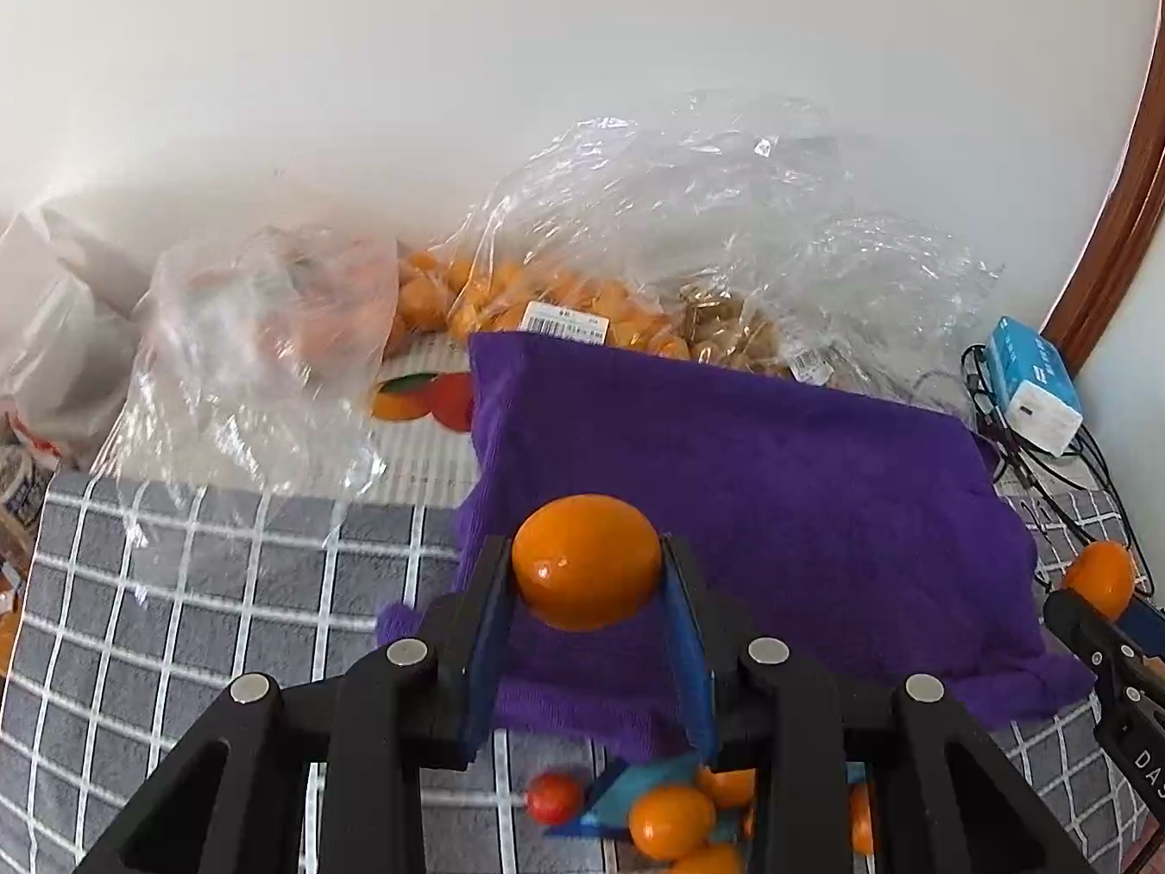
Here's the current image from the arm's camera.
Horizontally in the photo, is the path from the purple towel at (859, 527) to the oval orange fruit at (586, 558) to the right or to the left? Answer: Left
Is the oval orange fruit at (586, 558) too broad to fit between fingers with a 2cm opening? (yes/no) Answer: Yes
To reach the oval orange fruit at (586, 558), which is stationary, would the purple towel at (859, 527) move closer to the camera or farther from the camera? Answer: Closer
